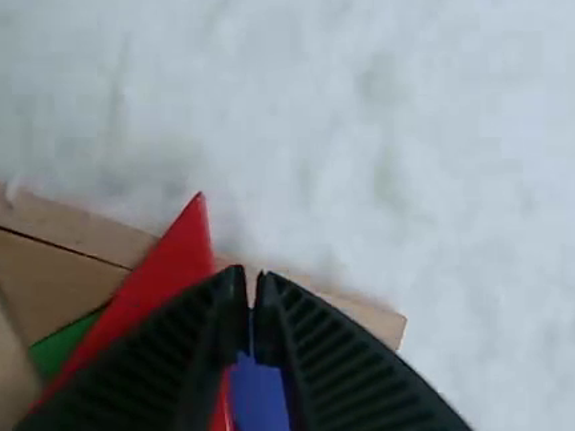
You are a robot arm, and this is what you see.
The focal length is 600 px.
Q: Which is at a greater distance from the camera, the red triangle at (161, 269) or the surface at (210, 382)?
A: red triangle at (161, 269)
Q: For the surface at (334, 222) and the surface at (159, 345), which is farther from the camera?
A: surface at (334, 222)
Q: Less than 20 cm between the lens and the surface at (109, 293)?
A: Yes
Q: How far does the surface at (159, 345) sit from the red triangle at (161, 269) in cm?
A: 3.4
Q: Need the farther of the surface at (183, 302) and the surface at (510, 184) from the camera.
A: surface at (510, 184)
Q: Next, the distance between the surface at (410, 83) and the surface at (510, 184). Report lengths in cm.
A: 3.6
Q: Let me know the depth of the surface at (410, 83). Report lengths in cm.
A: 15.3
